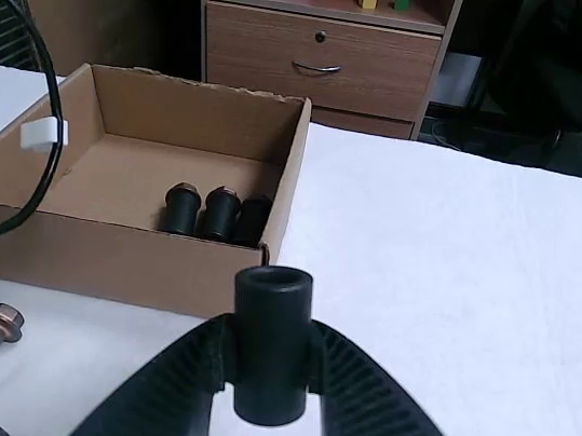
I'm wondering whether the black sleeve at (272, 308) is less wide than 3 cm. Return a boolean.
True
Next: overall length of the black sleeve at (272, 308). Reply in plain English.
The maximum extent of the black sleeve at (272, 308) is roughly 0.042 m.
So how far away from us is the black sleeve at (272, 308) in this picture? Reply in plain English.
Along the camera's viewing axis, the black sleeve at (272, 308) is 0.119 m out.
